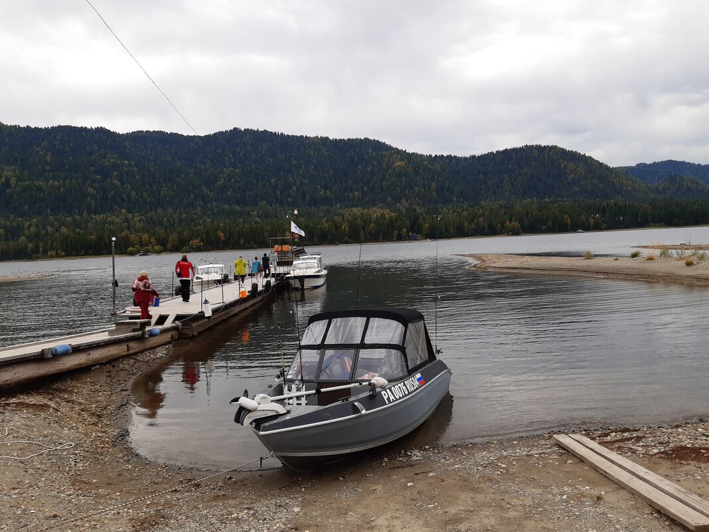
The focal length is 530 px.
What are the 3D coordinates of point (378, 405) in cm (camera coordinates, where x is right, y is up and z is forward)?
(44, -252, 958)

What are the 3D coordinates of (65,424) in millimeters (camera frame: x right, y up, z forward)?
(-6475, -3553, 11852)

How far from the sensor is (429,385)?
11.6 meters

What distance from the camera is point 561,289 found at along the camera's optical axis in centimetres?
3778

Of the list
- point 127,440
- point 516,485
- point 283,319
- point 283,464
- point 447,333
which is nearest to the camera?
point 516,485

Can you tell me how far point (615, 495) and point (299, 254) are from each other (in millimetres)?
53574

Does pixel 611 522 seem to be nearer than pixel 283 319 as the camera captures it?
Yes

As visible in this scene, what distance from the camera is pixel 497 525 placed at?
689 centimetres

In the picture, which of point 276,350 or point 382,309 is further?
point 276,350

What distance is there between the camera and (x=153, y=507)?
813 cm

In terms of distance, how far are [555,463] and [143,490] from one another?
700 centimetres

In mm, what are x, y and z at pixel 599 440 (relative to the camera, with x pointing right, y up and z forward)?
(4756, -3382, 10289)

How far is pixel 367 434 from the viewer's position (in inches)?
374

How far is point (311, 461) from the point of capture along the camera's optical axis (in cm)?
917

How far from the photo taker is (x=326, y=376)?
10.8m

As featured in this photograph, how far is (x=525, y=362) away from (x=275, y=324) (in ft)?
48.0

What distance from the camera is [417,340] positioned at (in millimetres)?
12305

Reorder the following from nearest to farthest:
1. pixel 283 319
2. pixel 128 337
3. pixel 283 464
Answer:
pixel 283 464, pixel 128 337, pixel 283 319

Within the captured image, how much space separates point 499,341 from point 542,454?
460 inches

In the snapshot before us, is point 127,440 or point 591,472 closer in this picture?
point 591,472

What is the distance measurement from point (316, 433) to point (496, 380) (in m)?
8.25

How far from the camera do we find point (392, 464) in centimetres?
976

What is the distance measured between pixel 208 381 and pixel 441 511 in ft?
36.2
